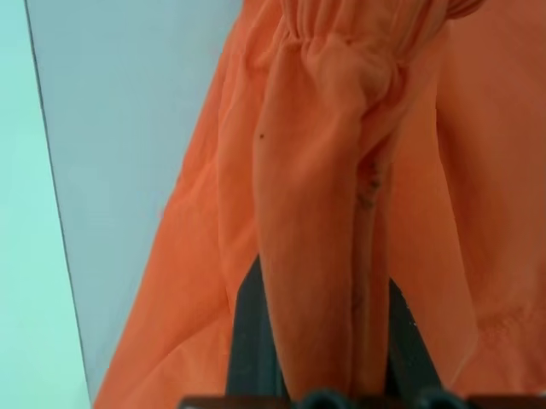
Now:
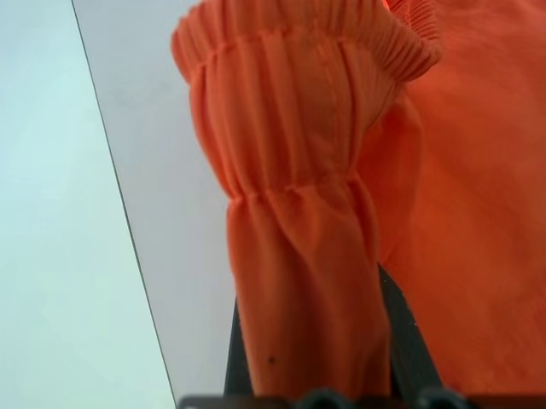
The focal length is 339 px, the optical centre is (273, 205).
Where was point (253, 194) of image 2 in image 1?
moved
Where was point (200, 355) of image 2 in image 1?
[127, 228]
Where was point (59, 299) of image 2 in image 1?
out of view
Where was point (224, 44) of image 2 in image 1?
moved
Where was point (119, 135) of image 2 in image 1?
out of view
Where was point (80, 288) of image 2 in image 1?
out of view
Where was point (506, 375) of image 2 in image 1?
[463, 268]
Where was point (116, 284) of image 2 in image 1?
[36, 142]
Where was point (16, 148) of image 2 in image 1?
out of view
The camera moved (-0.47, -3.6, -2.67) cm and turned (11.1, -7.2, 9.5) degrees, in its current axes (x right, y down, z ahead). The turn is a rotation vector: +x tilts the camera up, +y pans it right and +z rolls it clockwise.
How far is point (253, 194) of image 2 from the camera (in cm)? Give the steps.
Match in image 1: it moved, so can't triangulate
Depth ~ 6.8 cm
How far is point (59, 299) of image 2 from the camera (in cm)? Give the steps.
Match in image 1: out of view, so can't triangulate
Depth ~ 29.7 cm
